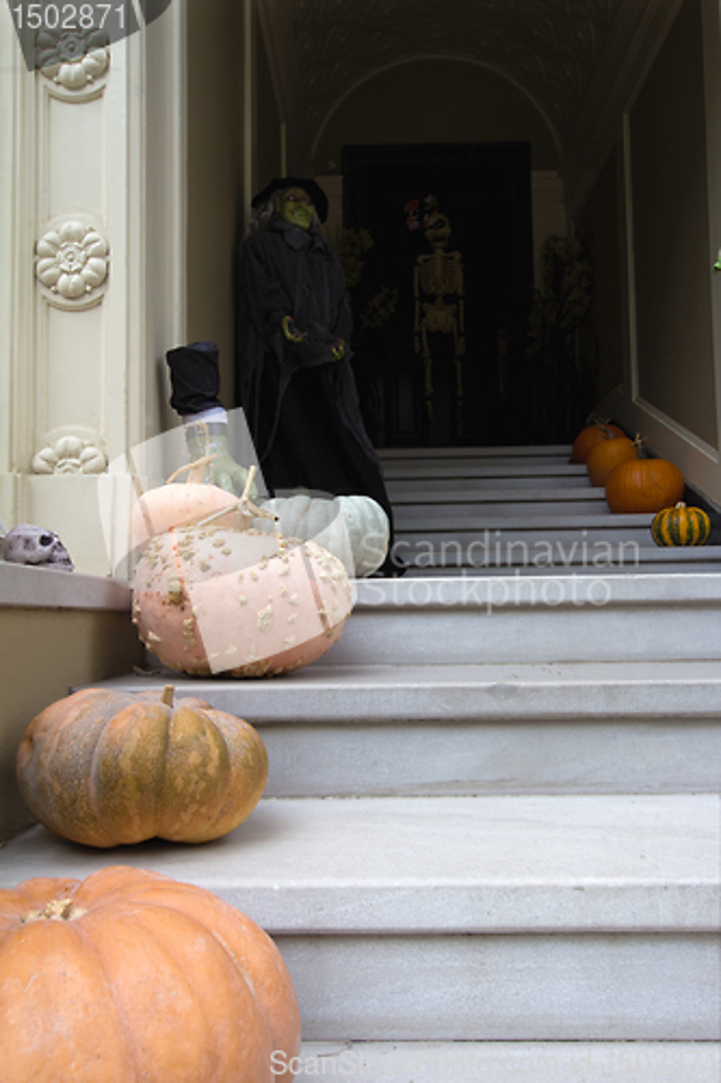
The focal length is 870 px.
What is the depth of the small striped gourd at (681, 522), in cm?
350.4
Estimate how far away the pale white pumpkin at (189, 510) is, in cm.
177.1
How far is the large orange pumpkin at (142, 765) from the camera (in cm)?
104.1
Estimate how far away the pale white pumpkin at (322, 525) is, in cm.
212.9
